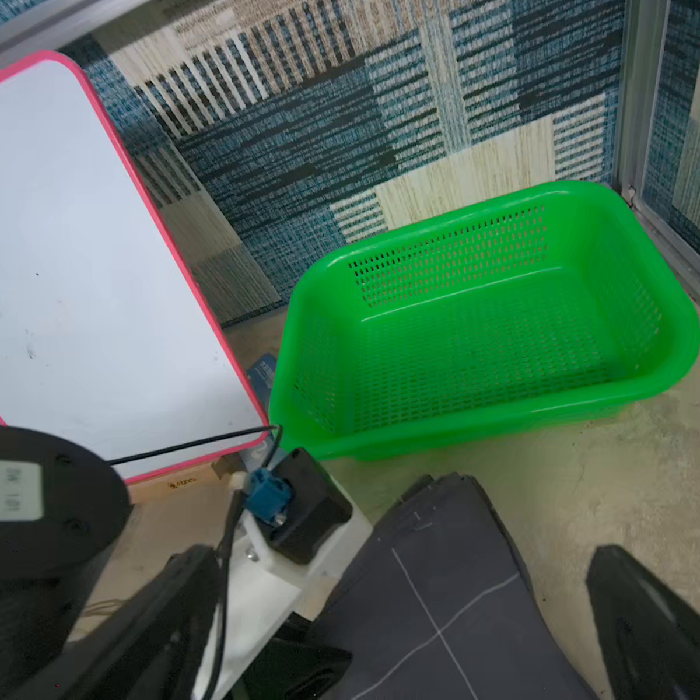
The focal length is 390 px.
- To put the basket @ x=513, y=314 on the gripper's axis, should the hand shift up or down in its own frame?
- down
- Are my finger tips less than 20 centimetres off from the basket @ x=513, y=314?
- nope
